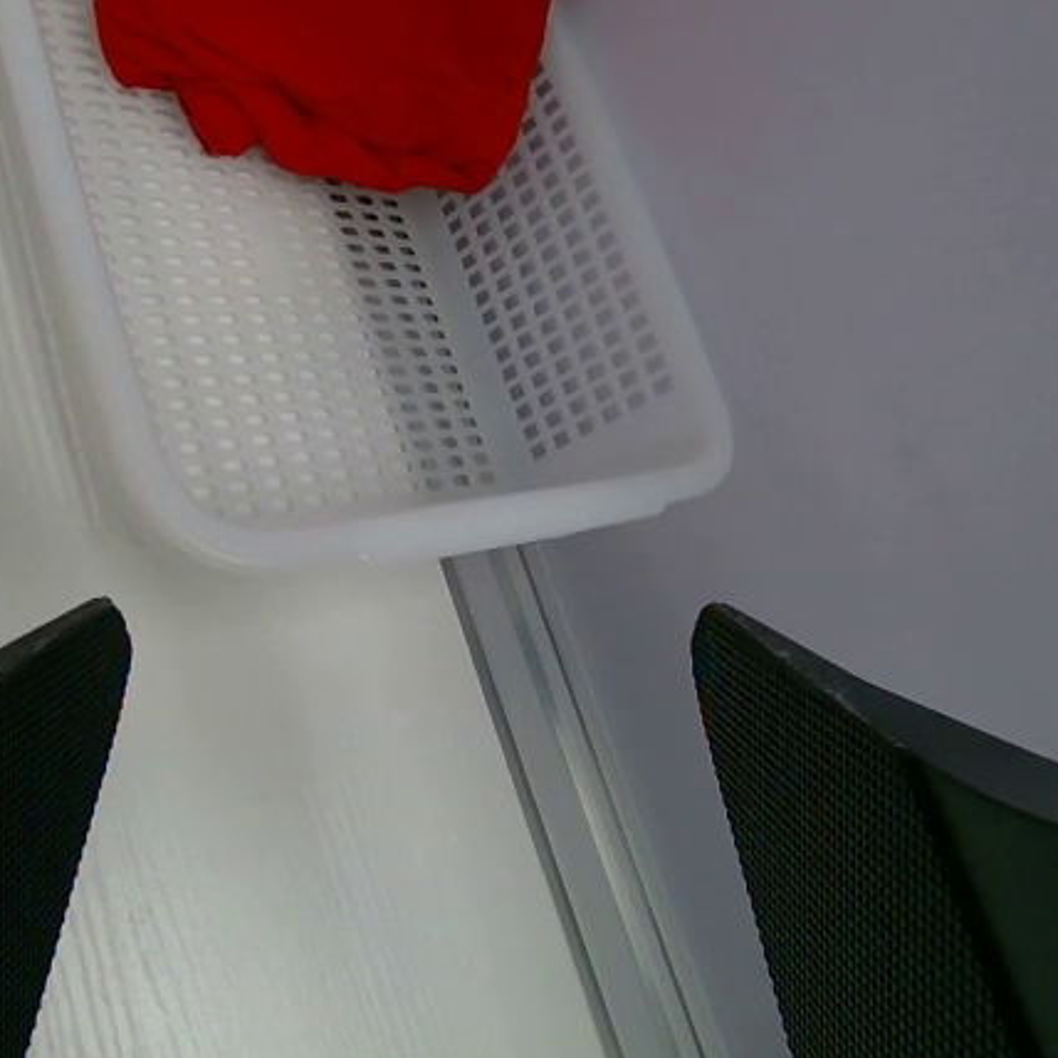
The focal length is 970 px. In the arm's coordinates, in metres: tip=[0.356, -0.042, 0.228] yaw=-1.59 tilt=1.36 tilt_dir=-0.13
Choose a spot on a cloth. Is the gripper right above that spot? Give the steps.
Cloth: at (364, 48)
Going straight down, the gripper lands at: (107, 817)
Offset right in the picture ≈ 0.052 m
Offset up in the picture ≈ 0.332 m
Picture right, in the arm's axes = (cos(yaw), sin(yaw)) = (cos(-1.59), sin(-1.59)) = (-0.019, -1.000)
Picture up, in the arm's axes = (-sin(yaw), cos(yaw)) = (1.000, -0.019)
Move = offset right × picture right + offset up × picture up = 0.052 × (-0.019, -1.000) + 0.332 × (1.000, -0.019) = (0.331, -0.058) m
Goal = tip + move = (0.356, -0.042) + (0.331, -0.058) = (0.687, -0.100) m
Distance to move = √(0.331² + (-0.058)²) = 0.336 m
Lined up (within 0.02 m)? 0.336 ≥ 0.02, so no
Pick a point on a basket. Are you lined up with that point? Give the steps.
Basket: at (337, 374)
Going straight down, the gripper lands at: (107, 817)
Offset right in the picture ≈ 0.070 m
Offset up in the picture ≈ 0.194 m
Picture right, in the arm's axes = (cos(yaw), sin(yaw)) = (cos(-1.59), sin(-1.59)) = (-0.019, -1.000)
Picture up, in the arm's axes = (-sin(yaw), cos(yaw)) = (1.000, -0.019)
Move = offset right × picture right + offset up × picture up = 0.070 × (-0.019, -1.000) + 0.194 × (1.000, -0.019) = (0.193, -0.074) m
Goal = tip + move = (0.356, -0.042) + (0.193, -0.074) = (0.549, -0.116) m
Distance to move = √(0.193² + (-0.074)²) = 0.207 m
Lined up (within 0.02 m)? 0.207 ≥ 0.02, so no
